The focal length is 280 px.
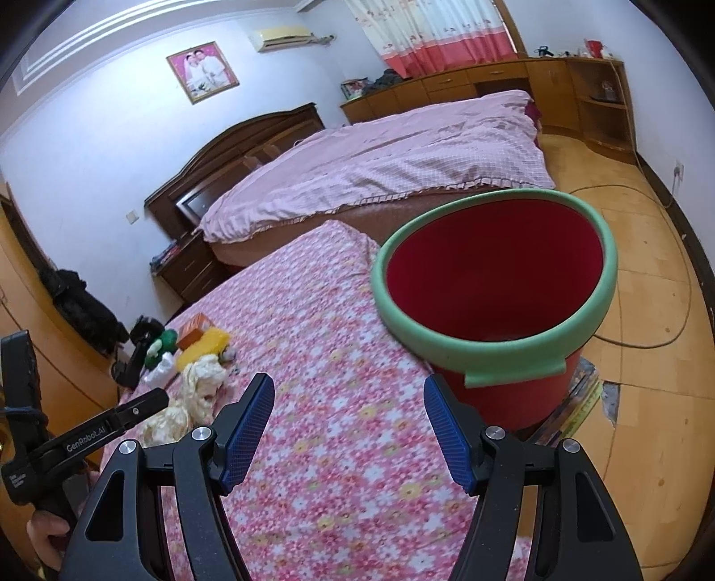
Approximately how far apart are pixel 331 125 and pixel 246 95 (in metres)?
1.157

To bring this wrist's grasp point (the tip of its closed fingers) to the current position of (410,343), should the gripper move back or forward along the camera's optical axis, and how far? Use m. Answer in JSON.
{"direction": "forward", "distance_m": 0.082}

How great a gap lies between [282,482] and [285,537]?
0.046m

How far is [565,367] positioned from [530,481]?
12.2cm

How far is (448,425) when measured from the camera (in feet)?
0.278

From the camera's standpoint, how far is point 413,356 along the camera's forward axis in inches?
8.46

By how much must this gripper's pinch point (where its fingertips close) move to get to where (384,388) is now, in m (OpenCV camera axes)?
(0.024, 0.025, 0.072)

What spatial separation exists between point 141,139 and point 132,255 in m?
0.952

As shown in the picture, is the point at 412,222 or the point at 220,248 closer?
the point at 412,222

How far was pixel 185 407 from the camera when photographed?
24.0 cm

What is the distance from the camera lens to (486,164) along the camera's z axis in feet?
1.773

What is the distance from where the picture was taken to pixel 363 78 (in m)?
2.655

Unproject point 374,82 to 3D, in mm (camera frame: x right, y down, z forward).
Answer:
(267, -2570, 2403)

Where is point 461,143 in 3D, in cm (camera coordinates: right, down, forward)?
(31.5, -46.3, 64.5)

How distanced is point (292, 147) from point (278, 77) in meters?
0.949

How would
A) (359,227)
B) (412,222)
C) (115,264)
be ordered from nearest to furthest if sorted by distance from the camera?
1. (412,222)
2. (359,227)
3. (115,264)

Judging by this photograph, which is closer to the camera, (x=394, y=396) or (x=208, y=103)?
(x=394, y=396)

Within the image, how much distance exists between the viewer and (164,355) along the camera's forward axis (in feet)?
1.141

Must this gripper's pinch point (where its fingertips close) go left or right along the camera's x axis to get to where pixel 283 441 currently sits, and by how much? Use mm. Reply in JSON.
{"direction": "left", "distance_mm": 57}

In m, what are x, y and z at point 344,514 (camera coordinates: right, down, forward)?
(-0.004, 0.133, 0.140)

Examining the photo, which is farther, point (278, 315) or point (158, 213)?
point (158, 213)

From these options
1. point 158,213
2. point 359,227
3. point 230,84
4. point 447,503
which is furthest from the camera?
point 230,84

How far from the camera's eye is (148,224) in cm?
162.7

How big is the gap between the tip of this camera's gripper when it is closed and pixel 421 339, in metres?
0.085

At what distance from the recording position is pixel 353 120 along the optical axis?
2.930 metres

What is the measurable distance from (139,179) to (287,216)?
61.41 inches

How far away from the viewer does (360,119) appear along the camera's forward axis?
2851 mm
